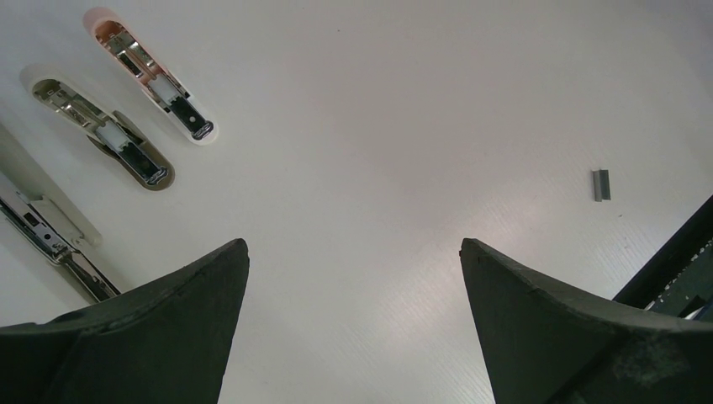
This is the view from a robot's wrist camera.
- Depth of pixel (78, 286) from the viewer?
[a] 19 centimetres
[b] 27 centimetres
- b
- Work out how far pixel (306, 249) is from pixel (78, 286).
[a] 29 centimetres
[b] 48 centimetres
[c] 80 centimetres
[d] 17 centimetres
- d
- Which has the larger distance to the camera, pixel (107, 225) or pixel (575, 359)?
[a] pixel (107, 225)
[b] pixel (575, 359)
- a
